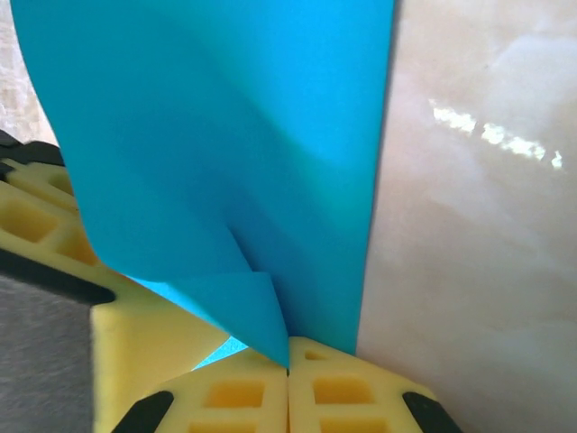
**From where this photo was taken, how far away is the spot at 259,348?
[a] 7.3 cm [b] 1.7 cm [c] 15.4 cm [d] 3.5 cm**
a

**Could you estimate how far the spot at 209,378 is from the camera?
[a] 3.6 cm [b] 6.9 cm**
b

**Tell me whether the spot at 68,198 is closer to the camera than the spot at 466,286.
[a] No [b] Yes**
a

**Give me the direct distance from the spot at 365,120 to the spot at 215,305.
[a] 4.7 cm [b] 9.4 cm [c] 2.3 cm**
a

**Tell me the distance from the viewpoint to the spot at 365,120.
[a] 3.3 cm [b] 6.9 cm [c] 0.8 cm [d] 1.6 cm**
b

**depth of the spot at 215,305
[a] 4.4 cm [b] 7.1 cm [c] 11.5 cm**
b

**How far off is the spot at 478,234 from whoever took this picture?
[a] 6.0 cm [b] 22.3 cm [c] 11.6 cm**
a

